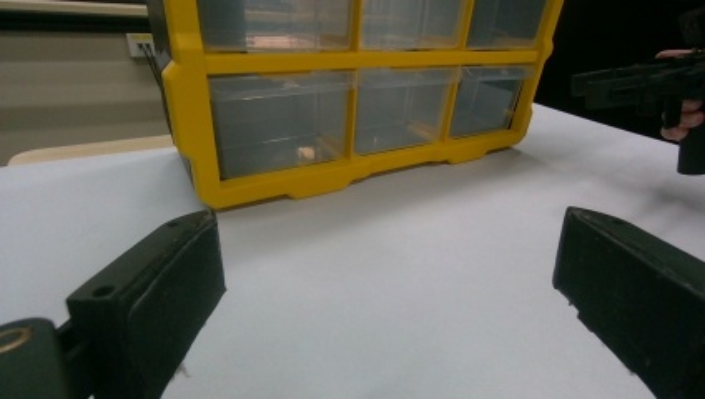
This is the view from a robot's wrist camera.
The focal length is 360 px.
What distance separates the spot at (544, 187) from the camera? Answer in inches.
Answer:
14.9
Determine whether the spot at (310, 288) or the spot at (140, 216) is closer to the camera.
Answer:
spot at (310, 288)
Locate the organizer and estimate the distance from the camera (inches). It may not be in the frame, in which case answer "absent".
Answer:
(366, 108), 13.1 inches
